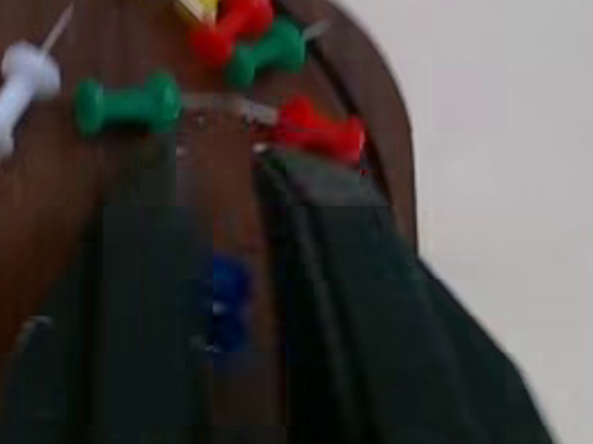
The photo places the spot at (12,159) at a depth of 119 mm.
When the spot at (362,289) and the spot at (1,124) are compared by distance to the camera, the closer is the spot at (362,289).
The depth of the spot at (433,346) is 70 mm.
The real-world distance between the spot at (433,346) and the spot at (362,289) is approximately 7 mm.
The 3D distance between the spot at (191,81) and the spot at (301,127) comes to 20 mm.
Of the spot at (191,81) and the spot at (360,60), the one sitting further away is the spot at (360,60).
